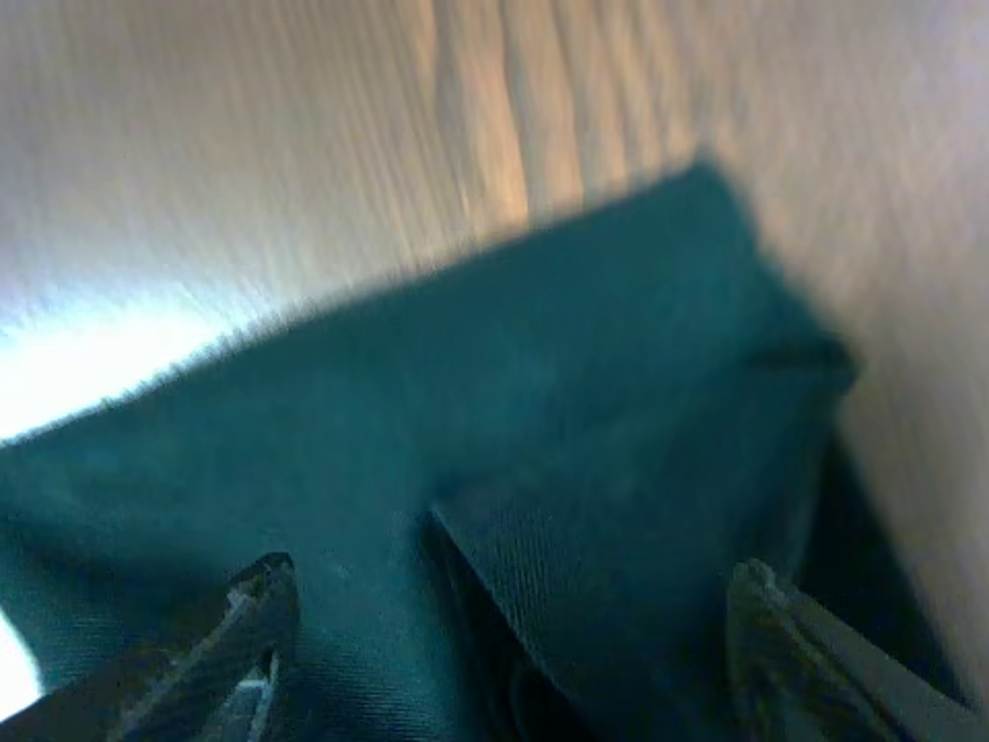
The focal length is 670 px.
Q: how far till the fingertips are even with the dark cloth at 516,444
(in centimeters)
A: 6.7 cm
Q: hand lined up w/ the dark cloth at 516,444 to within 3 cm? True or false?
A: True
